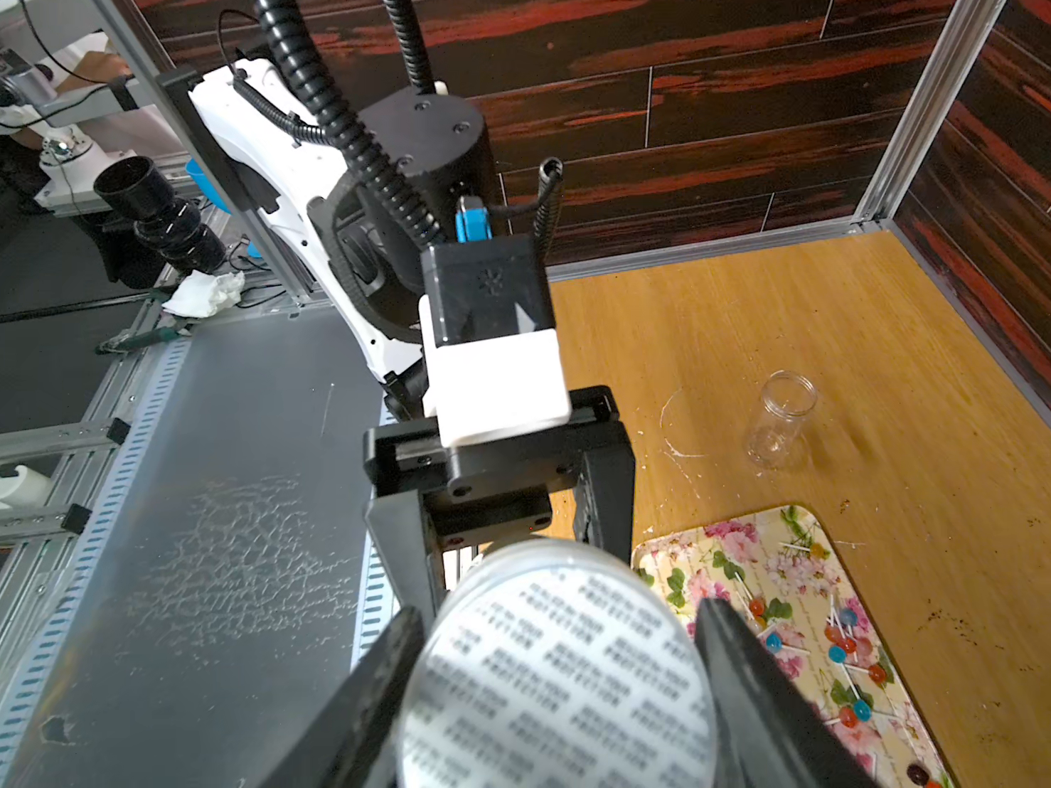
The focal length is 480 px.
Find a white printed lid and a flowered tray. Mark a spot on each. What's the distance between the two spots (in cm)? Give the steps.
White printed lid: pixel (556, 688), depth ≈ 7.6 cm
Flowered tray: pixel (760, 561), depth ≈ 51.8 cm
Difference in the image plane ≈ 27.7 cm
Depth difference = 51.8 - 7.6 = 44.2 cm
Straight-line distance = sqrt(difference in the image plane^2 + depth difference^2) = sqrt(27.7^2 + 44.2^2) = 52.2 cm
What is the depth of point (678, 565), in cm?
52.4
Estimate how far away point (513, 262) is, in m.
0.12
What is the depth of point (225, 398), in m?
0.72
